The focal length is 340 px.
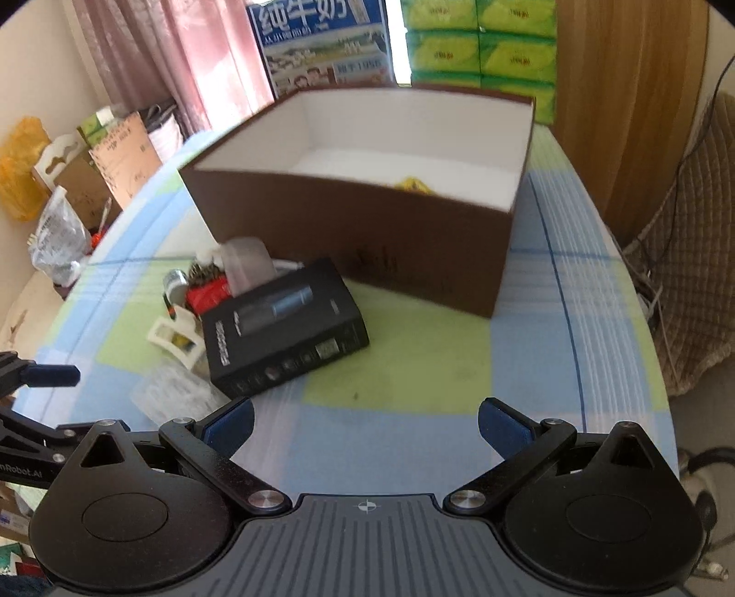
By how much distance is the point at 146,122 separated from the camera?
1.135 metres

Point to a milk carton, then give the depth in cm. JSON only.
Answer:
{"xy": [322, 51], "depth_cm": 45.8}

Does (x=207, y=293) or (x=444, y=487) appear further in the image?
(x=207, y=293)

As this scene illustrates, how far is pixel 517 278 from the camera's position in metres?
0.309

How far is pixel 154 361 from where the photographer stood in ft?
1.044

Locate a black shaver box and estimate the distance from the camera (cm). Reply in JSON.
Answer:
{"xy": [285, 326], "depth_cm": 26.0}

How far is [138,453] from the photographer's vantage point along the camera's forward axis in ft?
0.207

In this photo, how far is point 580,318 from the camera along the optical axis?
0.271 m

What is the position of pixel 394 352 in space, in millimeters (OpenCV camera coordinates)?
(23, 28, 284)

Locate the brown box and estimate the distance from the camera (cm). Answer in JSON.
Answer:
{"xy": [368, 239], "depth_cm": 27.6}

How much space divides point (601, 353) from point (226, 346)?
0.316 m

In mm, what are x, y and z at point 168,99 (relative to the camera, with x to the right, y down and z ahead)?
(-993, -1095, 1254)

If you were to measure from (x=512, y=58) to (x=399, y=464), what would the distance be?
23.92 inches

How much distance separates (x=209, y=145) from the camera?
0.342 meters

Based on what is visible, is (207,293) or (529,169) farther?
(529,169)

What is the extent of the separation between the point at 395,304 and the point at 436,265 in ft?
0.209

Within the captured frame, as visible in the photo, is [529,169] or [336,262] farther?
[529,169]

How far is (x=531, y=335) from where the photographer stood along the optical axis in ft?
0.889

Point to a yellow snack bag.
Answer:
(414, 185)

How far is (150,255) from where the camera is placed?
1.434ft

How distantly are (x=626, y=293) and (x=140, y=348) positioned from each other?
0.530 m
